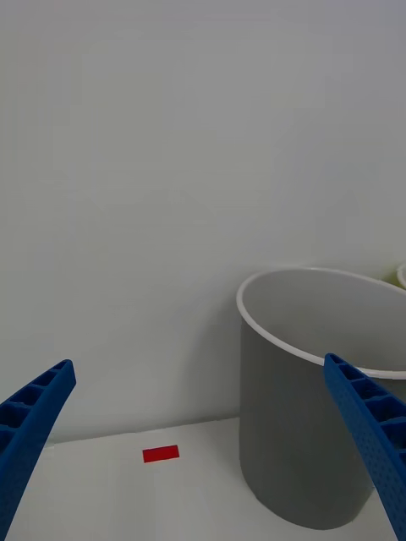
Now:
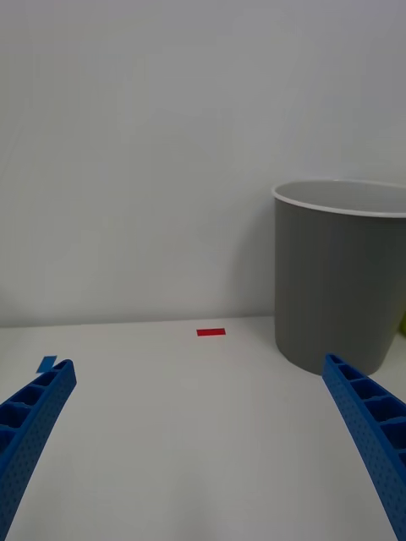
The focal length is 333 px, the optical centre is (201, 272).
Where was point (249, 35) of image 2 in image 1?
[212, 102]
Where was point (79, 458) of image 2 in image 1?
out of view
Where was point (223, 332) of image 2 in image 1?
[176, 453]
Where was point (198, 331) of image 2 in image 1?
[144, 454]
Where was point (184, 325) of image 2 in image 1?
[127, 442]
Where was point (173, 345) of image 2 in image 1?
[112, 481]
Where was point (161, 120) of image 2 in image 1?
[96, 201]
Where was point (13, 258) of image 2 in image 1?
out of view
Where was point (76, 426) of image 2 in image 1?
out of view
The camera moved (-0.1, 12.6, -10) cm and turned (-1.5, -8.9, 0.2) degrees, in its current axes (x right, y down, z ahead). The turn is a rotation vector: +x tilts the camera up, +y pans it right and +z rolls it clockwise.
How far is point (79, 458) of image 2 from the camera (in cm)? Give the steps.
Same point in image 1: out of view, so can't triangulate
Estimated depth ~ 33.3 cm
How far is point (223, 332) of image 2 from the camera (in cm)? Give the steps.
Same point in image 1: (176, 453)
Lens distortion: small
Without the rotation = (176, 453) rotated by (1.5, 8.9, -0.2) degrees = (228, 442)
Shift in y = 442 - 332 = 110 px
Pixels from centre = 442 - 272 = 170 px
Depth = (focal length * move down - pixels from centre * move ahead) / shift = (333 * 12.6 - 170 * (-10)) / 110 = (4195.8 - (-1700)) / 110 = 5895.8 / 110 = 53.6 cm
